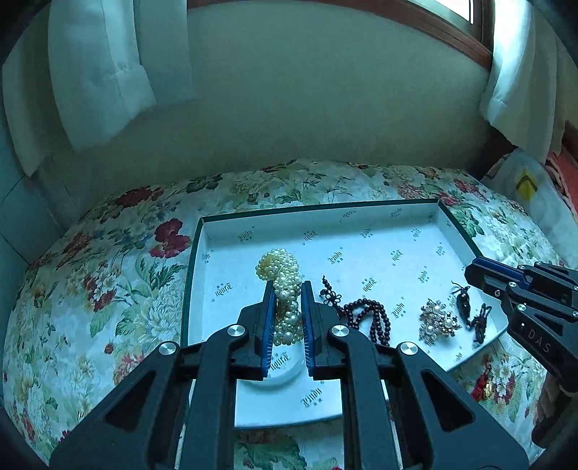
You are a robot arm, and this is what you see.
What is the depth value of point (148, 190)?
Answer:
38.1 centimetres
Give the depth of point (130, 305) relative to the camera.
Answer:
19.2 centimetres
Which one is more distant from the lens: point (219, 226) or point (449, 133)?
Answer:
Point (449, 133)
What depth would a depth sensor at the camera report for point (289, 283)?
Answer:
12.4 centimetres
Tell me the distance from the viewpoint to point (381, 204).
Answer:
26.5 centimetres
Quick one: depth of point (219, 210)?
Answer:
32.6 centimetres
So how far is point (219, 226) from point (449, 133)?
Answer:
65.7 centimetres
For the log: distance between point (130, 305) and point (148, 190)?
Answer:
27.4 centimetres
